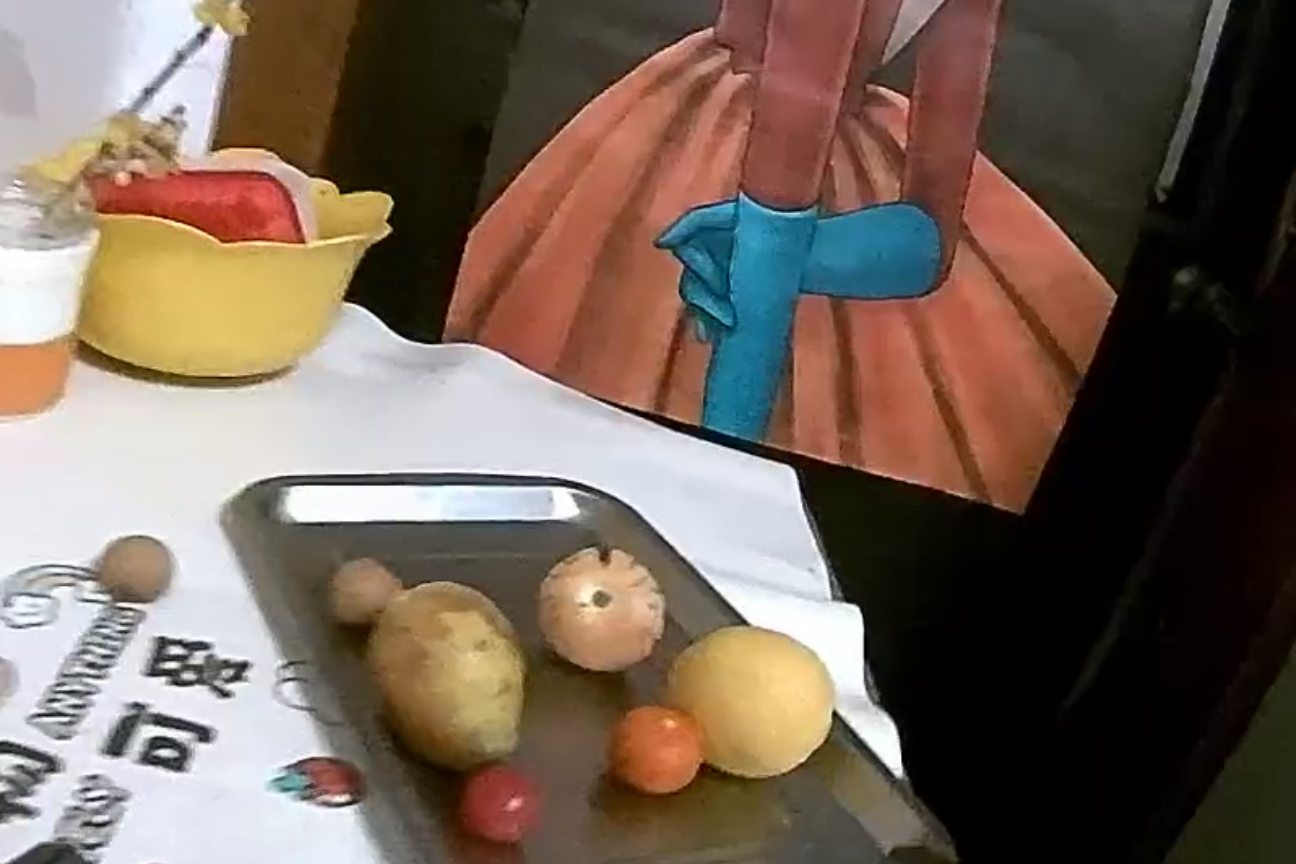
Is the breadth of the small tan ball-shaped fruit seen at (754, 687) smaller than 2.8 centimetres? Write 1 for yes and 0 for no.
0
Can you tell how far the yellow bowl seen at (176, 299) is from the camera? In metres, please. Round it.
Maybe 0.61 metres.
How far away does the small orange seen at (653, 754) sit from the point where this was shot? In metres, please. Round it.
Its depth is about 0.43 metres.
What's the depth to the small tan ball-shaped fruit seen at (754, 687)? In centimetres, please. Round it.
I'd say 43 centimetres.
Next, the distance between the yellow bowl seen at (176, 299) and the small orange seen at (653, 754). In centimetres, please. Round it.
About 36 centimetres apart.
